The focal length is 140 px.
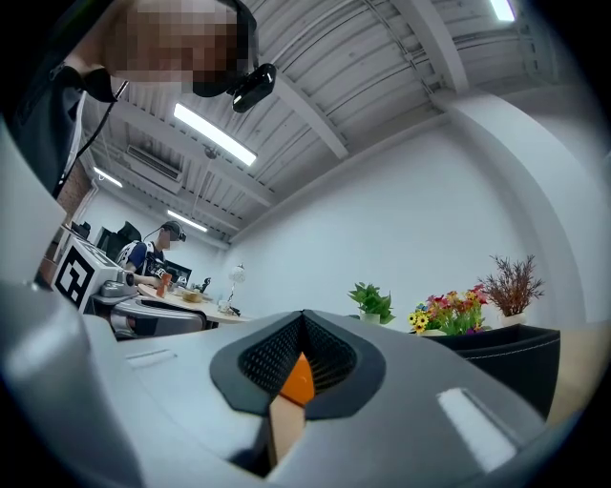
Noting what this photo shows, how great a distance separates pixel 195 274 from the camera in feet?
12.021

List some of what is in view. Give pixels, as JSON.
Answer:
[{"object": "tissue box", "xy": [299, 379]}]

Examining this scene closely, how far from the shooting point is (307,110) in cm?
121.7

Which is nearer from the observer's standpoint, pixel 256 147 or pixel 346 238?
pixel 346 238

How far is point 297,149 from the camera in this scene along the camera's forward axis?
6.316 ft

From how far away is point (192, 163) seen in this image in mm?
2237

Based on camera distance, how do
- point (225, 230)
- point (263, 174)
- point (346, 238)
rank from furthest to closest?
point (225, 230) → point (263, 174) → point (346, 238)

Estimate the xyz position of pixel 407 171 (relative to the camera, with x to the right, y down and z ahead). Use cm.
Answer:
(93.4, -65.1, 108.4)

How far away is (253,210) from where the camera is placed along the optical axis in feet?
11.255

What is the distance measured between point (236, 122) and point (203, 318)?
8.075 ft

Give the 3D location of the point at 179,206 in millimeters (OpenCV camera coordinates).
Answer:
(-3774, -1058, 3415)

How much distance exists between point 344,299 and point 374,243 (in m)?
0.526

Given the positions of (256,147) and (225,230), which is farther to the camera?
(225,230)

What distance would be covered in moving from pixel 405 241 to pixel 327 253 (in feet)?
2.356

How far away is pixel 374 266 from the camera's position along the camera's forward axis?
104.1cm

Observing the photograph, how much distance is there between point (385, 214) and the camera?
1125 millimetres

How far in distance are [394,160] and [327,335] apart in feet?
5.562

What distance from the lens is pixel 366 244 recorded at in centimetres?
116.5
